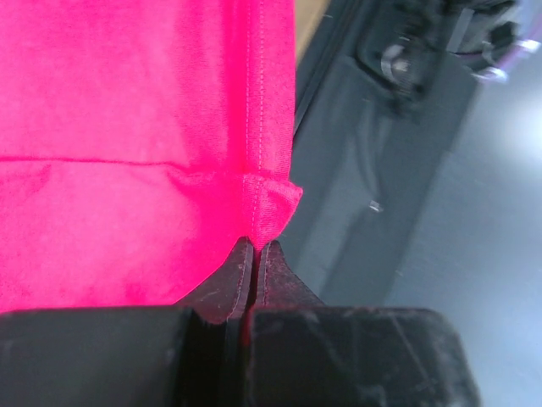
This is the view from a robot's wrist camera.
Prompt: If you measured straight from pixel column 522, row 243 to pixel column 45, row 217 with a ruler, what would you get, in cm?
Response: 38.1

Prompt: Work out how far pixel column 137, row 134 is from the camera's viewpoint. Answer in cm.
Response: 17.9

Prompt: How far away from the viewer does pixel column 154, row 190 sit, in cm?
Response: 17.6

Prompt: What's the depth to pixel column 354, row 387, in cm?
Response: 2.9

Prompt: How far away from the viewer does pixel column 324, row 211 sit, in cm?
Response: 23.1

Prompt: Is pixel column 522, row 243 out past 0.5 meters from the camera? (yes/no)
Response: No.

